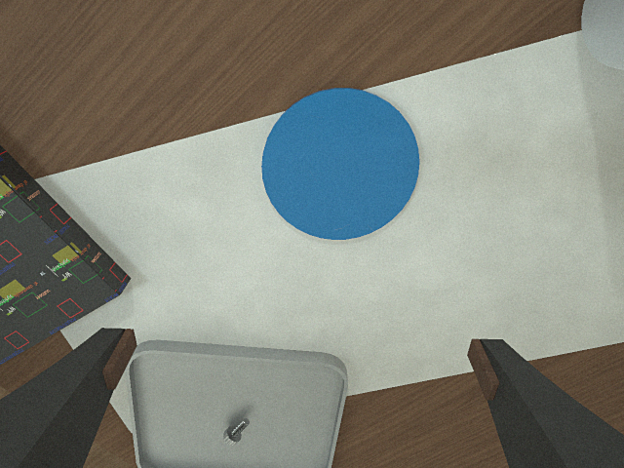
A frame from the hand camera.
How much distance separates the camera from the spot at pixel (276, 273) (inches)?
11.8 in
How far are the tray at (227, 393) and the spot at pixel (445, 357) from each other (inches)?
6.9 in
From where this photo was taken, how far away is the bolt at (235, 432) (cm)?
35.8 cm
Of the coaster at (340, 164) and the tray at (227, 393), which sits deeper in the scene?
the tray
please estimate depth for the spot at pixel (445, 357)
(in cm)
33.8 cm
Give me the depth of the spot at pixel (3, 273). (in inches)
10.8 in
